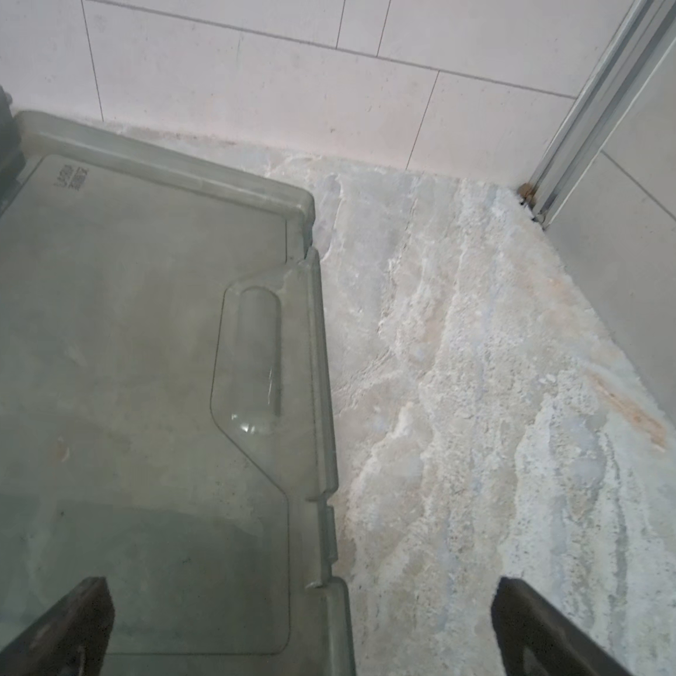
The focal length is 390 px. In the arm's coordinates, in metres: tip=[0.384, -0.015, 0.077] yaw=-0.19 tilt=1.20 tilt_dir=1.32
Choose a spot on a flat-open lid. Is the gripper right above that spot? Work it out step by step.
Flat-open lid: pixel (62, 394)
Going straight down, the gripper lands at: (269, 648)
Error right in the picture ~ -0.101 m
Error up in the picture ~ 0.091 m
Picture right, in the arm's axes = (cos(yaw), sin(yaw)) = (cos(-0.19), sin(-0.19)) = (0.982, -0.189)
Picture up, in the arm's axes = (-sin(yaw), cos(yaw)) = (0.189, 0.982)
Move = error right * picture right + error up * picture up = -0.101 * (0.982, -0.189) + 0.091 * (0.189, 0.982) = (-0.082, 0.108) m
New position = tip + move = (0.384, -0.015) + (-0.082, 0.108) = (0.302, 0.093) m
Length of the move = sqrt((-0.082)**2 + 0.108**2) = 0.136 m
Lined up (within 0.02 m)? 0.136 >= 0.02, so no
